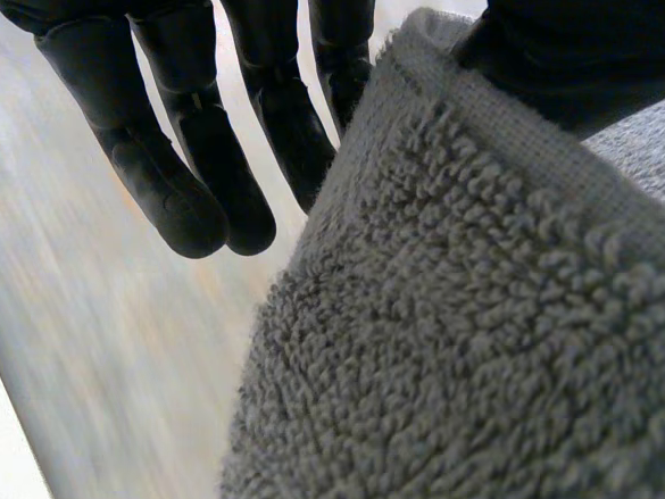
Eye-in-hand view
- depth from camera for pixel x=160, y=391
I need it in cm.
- 51.4cm
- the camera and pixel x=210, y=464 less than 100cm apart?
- yes
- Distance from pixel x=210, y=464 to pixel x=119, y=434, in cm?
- 11.1cm
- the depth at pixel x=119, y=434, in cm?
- 50.5cm
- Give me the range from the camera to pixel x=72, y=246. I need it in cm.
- 51.7cm
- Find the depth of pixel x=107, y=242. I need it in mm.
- 522mm
